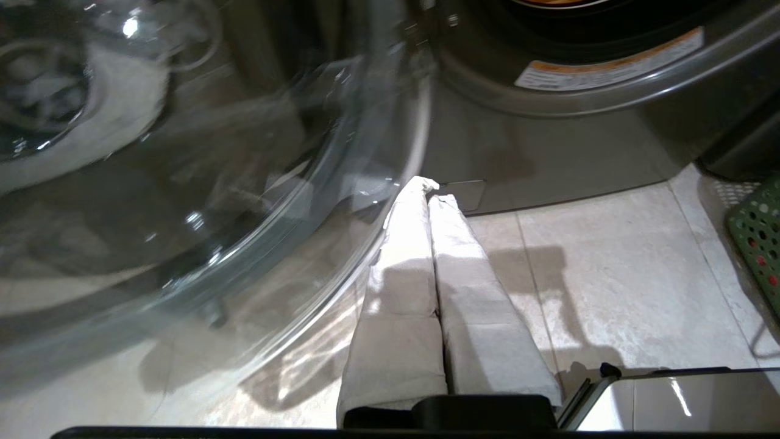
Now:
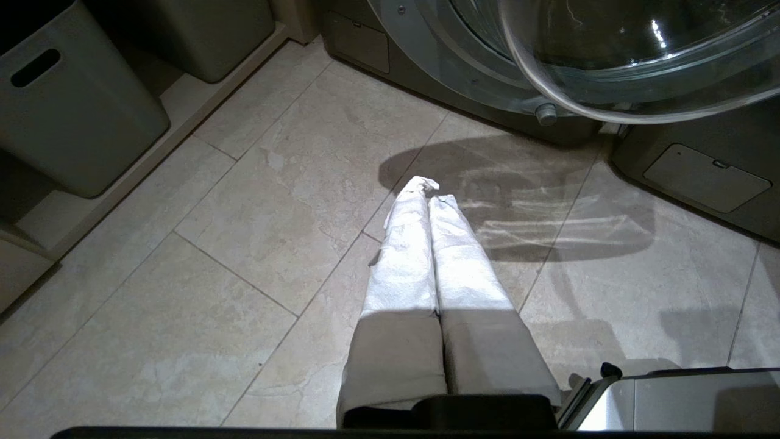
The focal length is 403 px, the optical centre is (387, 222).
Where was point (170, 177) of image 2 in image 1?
out of view
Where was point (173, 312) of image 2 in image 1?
out of view
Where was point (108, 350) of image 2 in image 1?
out of view
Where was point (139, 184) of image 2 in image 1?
out of view
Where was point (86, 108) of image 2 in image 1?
out of view
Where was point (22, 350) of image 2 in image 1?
out of view
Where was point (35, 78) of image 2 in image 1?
out of view
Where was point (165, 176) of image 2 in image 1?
out of view
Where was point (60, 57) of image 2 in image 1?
out of view
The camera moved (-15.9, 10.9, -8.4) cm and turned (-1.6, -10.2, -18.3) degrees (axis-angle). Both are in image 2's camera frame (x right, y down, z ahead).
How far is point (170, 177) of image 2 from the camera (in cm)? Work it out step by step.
Same point in image 1: out of view, so can't triangulate
Depth by eye ≈ 87.8 cm
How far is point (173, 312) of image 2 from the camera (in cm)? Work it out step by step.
Same point in image 1: out of view, so can't triangulate
Depth by eye ≈ 74.4 cm
